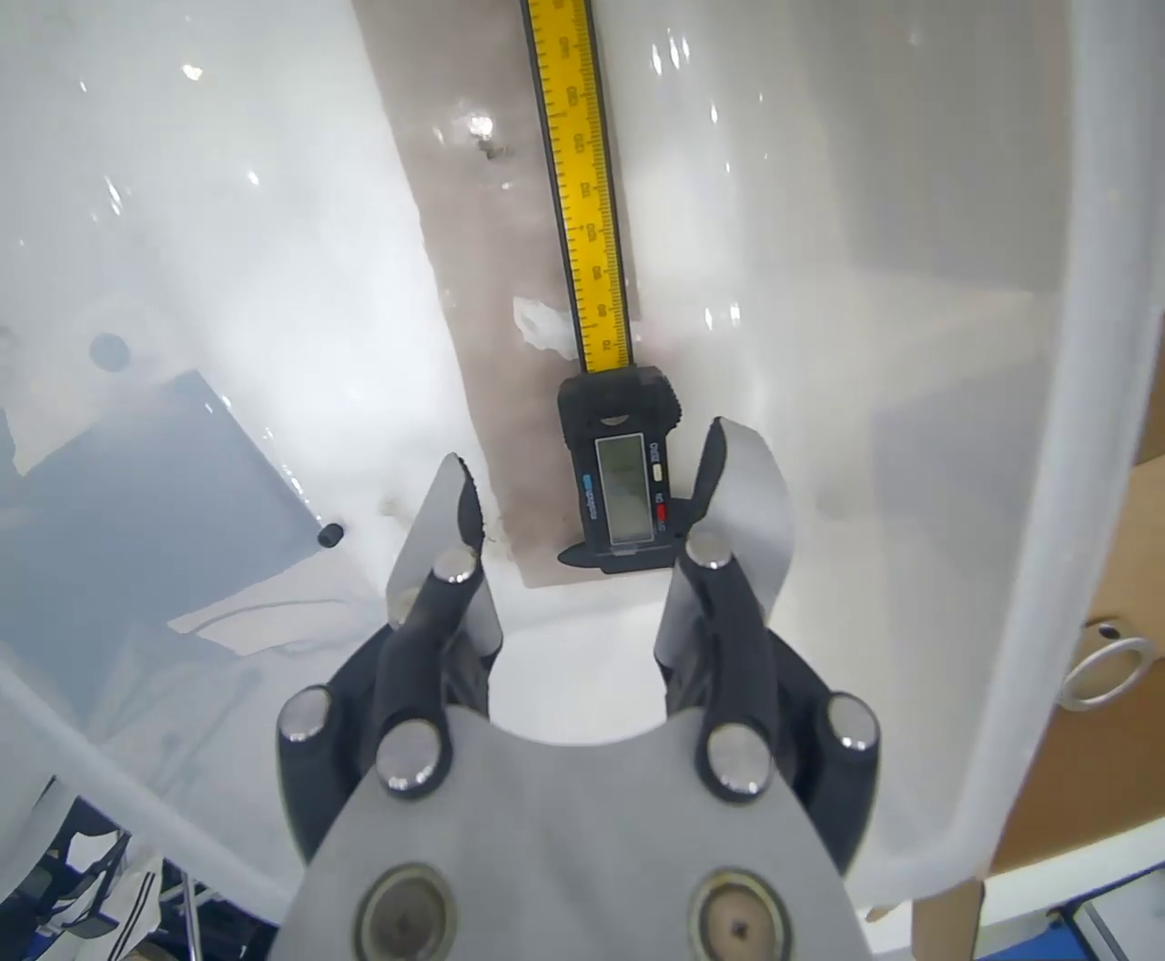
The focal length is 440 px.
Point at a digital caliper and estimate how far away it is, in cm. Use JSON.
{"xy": [621, 481], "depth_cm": 12.6}
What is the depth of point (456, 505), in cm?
10.3
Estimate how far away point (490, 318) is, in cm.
13.1
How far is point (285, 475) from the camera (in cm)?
15.8
